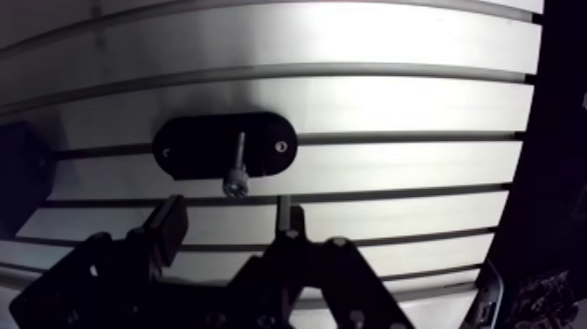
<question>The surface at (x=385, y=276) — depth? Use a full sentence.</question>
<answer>The camera sees the surface at (x=385, y=276) at a depth of 0.314 m.</answer>
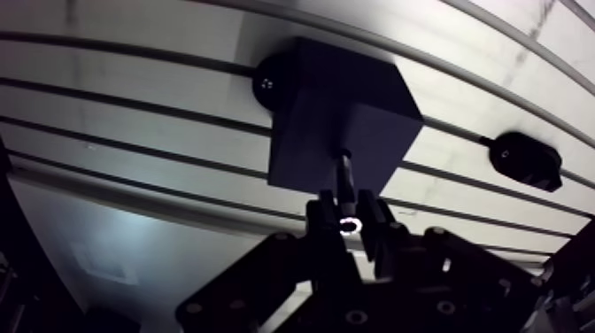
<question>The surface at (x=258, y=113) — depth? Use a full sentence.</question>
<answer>The camera sees the surface at (x=258, y=113) at a depth of 0.263 m.</answer>
